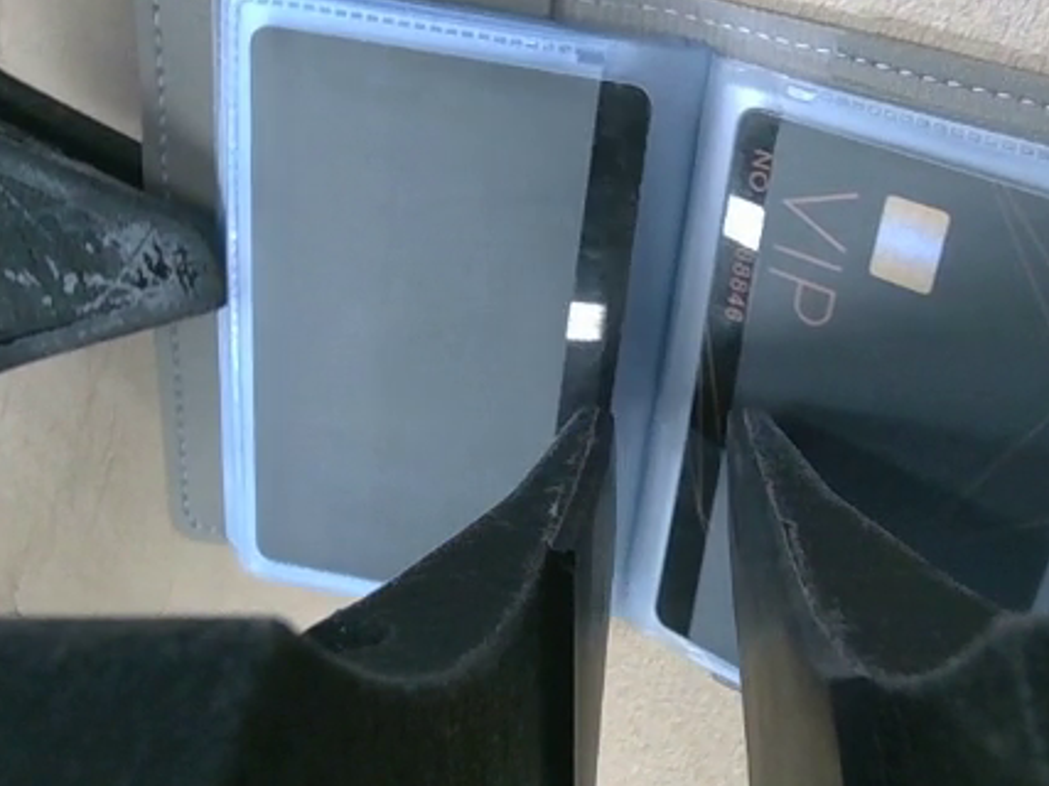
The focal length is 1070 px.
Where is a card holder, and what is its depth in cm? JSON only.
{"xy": [1047, 165], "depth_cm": 12.3}
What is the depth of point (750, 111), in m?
0.138
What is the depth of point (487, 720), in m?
0.060
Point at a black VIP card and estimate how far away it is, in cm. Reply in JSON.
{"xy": [924, 291], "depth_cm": 13.2}
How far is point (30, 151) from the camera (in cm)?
14.3
